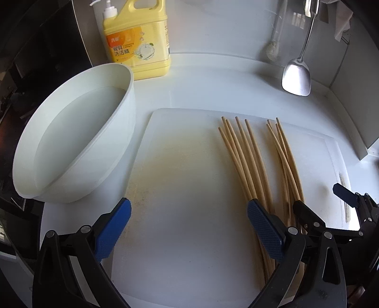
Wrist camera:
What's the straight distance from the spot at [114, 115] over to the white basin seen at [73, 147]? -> 127 mm.
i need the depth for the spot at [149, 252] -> 127 mm.
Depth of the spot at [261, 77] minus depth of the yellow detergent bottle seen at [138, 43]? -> 100 mm.
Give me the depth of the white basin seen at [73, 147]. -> 183 mm.
